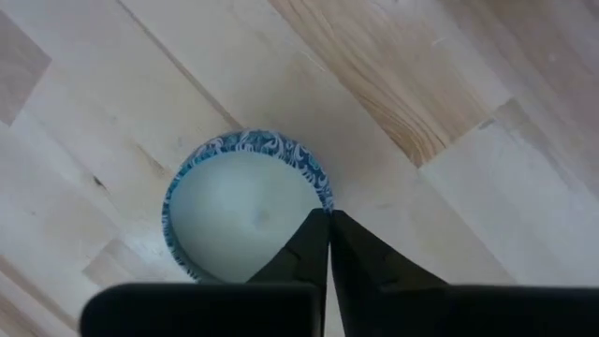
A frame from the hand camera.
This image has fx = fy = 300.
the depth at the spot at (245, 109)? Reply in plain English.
The spot at (245, 109) sits about 5.2 inches away.
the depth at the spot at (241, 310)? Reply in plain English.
The spot at (241, 310) sits about 1.4 inches away.
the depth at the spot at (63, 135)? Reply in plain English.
The spot at (63, 135) sits about 5.9 inches away.
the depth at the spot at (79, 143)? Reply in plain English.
The spot at (79, 143) sits about 5.9 inches away.
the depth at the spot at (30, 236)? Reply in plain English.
The spot at (30, 236) sits about 6.9 inches away.
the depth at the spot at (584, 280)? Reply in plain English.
The spot at (584, 280) sits about 5.1 inches away.
